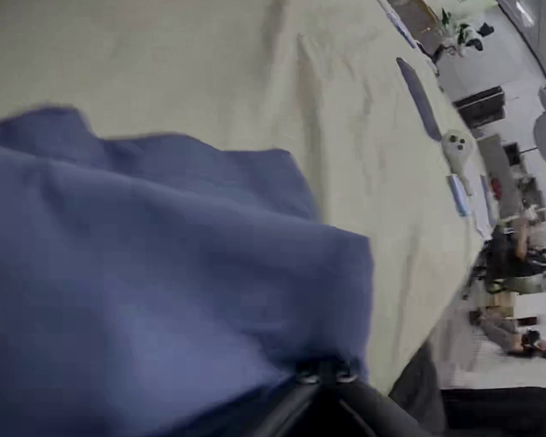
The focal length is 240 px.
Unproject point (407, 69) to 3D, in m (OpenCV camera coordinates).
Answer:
(0.238, -0.302, 0.370)

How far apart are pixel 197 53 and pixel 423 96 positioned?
441 mm

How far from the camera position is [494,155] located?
227.6 centimetres

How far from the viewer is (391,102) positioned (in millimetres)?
271

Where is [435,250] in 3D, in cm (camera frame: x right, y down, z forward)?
(18.9, 3.3, 24.0)

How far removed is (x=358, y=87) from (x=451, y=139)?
0.27 metres

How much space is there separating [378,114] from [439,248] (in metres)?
0.18

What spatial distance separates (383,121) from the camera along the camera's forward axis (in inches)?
9.56

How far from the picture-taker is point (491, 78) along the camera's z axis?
259.6 cm

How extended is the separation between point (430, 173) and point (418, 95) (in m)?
0.19

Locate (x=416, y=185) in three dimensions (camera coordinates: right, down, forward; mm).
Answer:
(167, -44, 253)

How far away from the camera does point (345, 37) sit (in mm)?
240

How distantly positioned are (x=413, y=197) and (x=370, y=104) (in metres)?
0.12

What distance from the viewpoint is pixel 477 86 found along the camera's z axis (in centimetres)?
285.5

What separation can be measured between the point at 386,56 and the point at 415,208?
27.4cm

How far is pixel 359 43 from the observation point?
0.26 metres

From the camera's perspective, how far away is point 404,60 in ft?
1.26

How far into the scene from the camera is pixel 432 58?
9.393 feet
